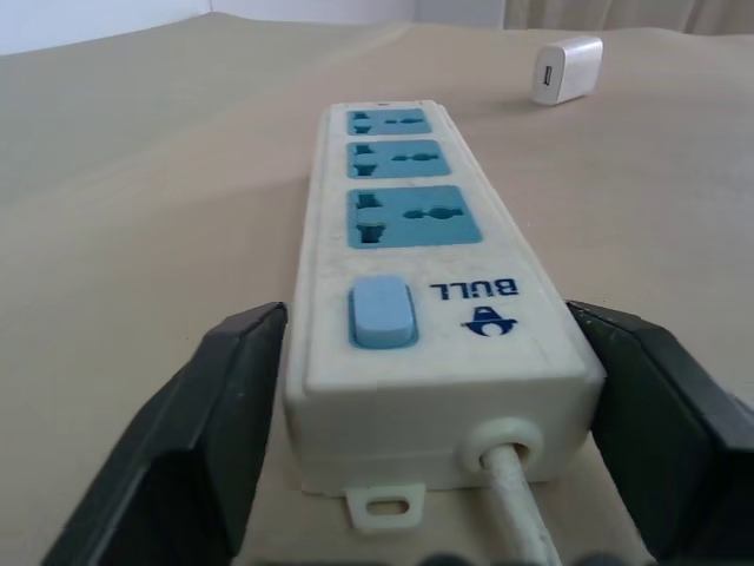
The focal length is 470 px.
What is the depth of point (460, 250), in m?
0.110
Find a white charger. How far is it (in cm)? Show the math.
Location: (568, 67)
Endpoints: (534, 70), (599, 70)
Apparent span = 599 - 534 = 65 px
Real span: about 4.4 cm
Distance from the camera = focal length * real span / apparent span = 470 * 4.4 / 65 = 31.8 cm
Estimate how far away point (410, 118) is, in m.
0.191
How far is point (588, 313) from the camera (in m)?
0.091
